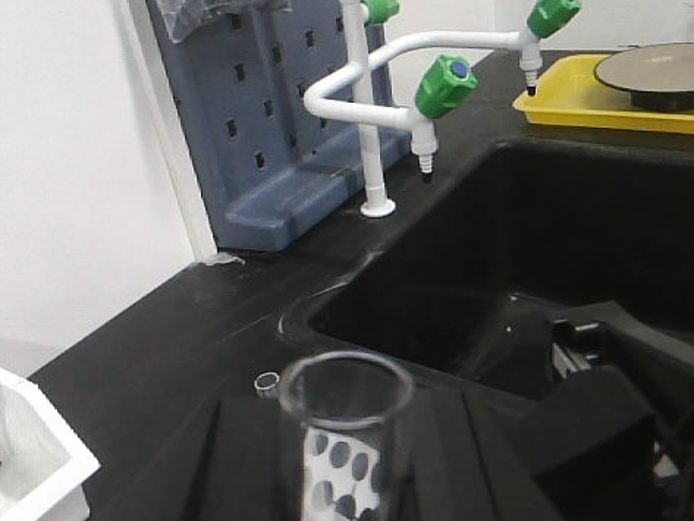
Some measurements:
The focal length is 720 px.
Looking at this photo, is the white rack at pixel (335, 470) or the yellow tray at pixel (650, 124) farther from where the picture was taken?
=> The yellow tray.
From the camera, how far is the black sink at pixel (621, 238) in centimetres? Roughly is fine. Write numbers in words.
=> Ninety-eight centimetres.
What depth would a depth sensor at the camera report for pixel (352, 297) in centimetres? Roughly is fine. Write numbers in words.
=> Eighty-one centimetres.
